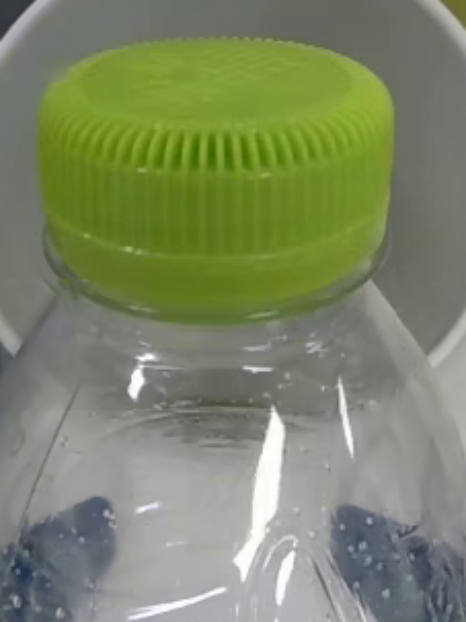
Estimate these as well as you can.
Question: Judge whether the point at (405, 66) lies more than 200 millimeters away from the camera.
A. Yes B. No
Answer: A

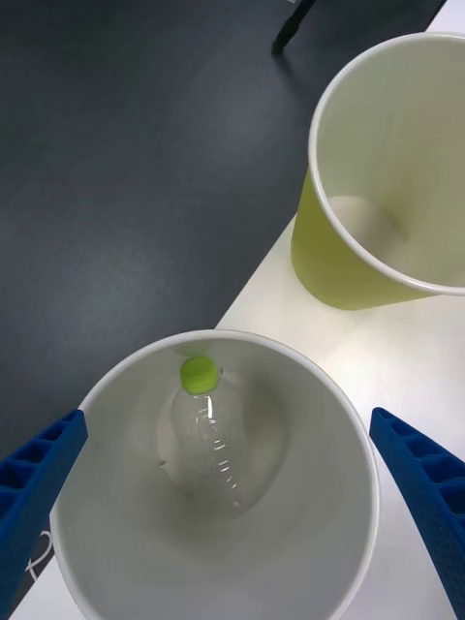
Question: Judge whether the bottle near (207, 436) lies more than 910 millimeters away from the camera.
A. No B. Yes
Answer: A

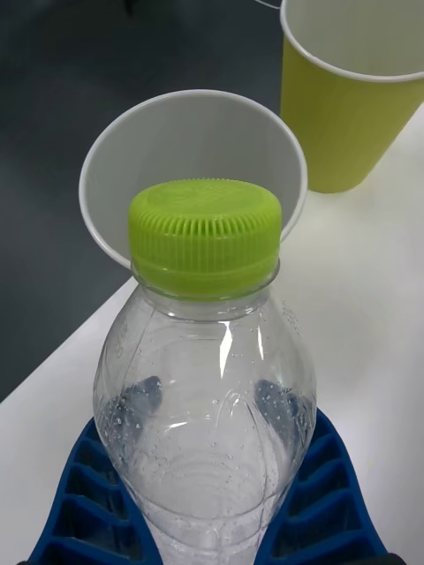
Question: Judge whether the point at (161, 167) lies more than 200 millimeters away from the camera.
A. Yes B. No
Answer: A

